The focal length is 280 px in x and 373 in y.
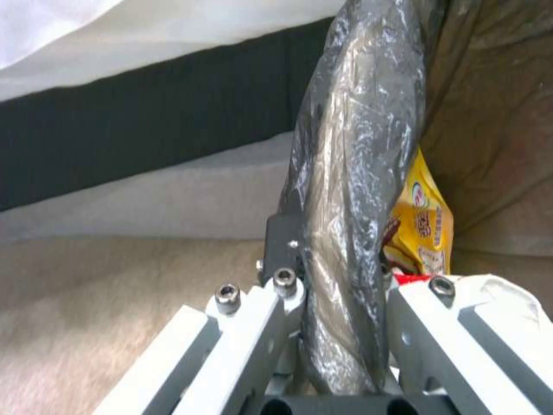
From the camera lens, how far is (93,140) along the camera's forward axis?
0.279 meters

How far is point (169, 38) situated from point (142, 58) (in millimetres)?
28

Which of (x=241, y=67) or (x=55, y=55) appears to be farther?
(x=241, y=67)

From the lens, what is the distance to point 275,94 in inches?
13.23

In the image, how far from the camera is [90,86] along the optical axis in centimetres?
25.6

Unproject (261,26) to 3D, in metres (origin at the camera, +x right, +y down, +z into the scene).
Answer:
(-0.015, -0.138, 0.284)

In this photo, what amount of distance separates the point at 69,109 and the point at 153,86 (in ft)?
0.250

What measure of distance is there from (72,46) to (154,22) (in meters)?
0.068

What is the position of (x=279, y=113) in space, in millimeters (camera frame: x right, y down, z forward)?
(4, -89, 352)

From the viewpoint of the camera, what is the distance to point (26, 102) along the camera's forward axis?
0.245m

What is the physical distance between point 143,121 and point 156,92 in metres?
0.030

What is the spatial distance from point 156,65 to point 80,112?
0.078m

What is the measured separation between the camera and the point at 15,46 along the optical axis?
18.7 cm

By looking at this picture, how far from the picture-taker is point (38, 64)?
0.232m

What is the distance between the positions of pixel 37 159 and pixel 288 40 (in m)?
0.267

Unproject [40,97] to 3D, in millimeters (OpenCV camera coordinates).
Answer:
(-208, -74, 246)

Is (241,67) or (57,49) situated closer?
(57,49)

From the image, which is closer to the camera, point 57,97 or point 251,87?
point 57,97

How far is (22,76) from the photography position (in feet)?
0.764

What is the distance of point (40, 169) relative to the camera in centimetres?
27.6

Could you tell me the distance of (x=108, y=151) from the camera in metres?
0.293
